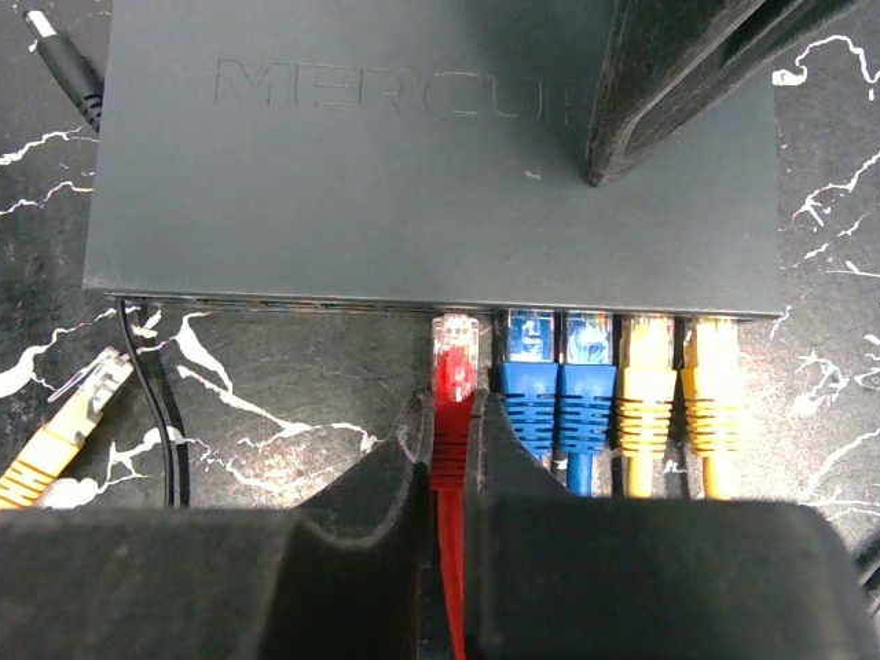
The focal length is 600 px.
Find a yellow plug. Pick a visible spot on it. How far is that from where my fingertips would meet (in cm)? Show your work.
Where the fingertips would meet: at (457, 407), depth ≈ 14.9 cm
Yellow plug: at (648, 377), depth ≈ 14.5 cm
Ahead = object depth − fingertip depth = 14.5 − 14.9 = -0.4 cm
Right of the fingertips ≈ 4.6 cm
Down from the fingertips ≈ -0.8 cm
Straight-line distance = √(ahead² + right² + down²) = √((-0.4)² + 4.6² + (-0.8)²) = 4.7 cm
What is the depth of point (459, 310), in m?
0.142
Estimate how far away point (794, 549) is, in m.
0.032
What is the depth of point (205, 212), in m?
0.131
